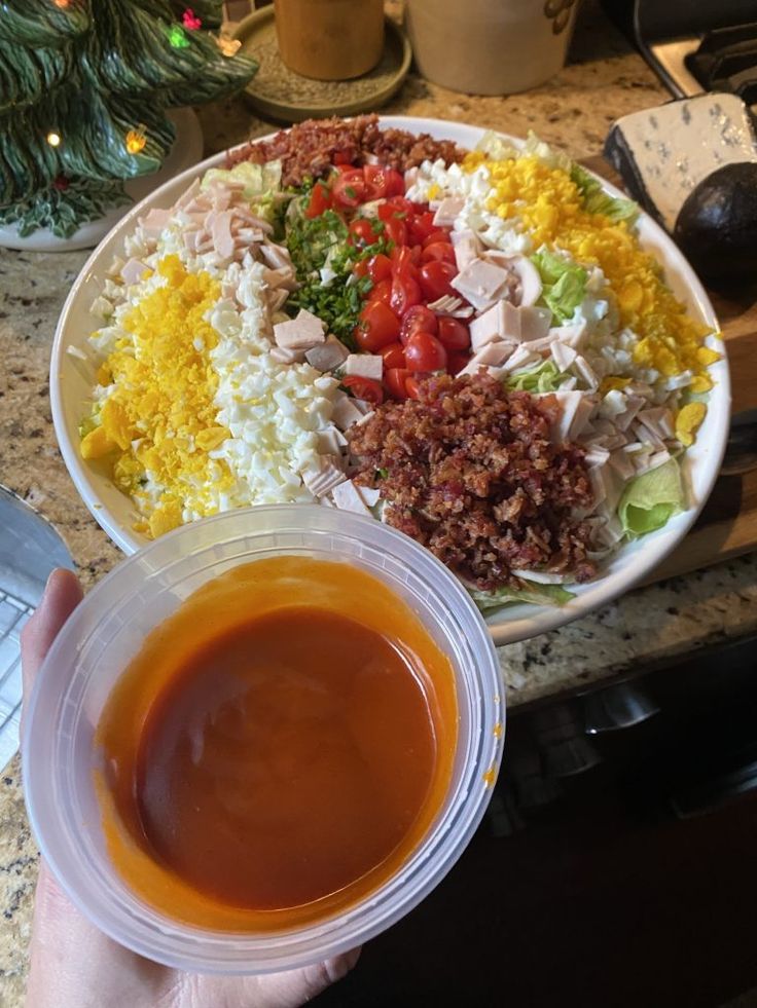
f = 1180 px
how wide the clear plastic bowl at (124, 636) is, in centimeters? 11.7 cm
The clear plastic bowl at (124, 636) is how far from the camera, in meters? 0.295 m
